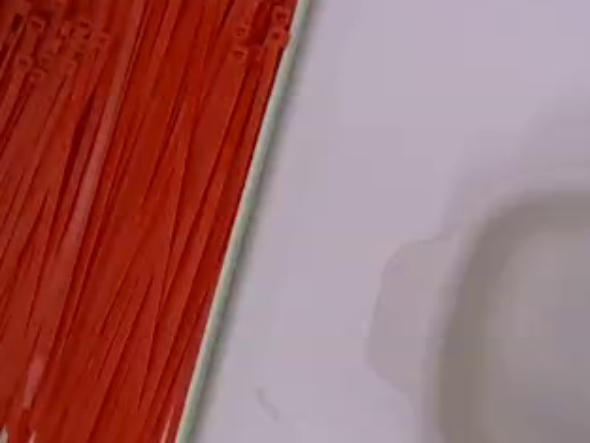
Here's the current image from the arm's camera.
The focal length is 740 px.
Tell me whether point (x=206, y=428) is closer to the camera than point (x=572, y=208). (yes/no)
no

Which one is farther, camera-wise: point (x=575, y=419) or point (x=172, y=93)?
point (x=172, y=93)

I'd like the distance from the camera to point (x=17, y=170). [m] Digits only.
0.411

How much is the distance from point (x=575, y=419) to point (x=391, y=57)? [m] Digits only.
0.189

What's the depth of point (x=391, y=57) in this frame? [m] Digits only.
0.360

